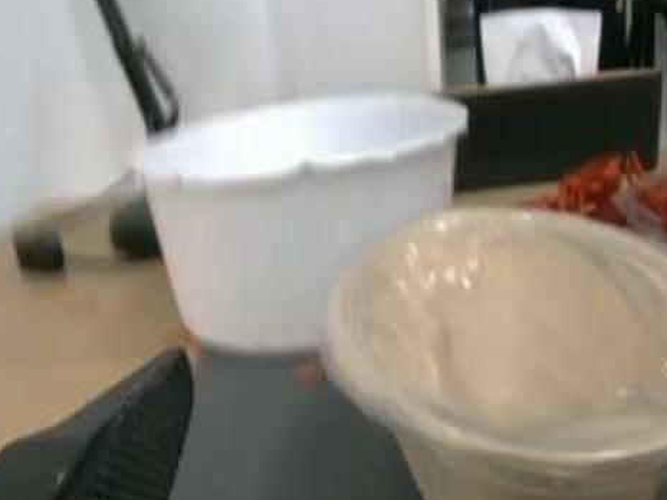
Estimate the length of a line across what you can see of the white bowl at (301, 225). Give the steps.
Real size ≈ 18.0 cm
Endpoints: (161, 250), (452, 199)
Size in the image = sqrt((452 - 161)^2 + (250 - 199)^2) = 295 px
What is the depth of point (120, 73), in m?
0.806
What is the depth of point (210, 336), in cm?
42.9
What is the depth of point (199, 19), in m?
0.791
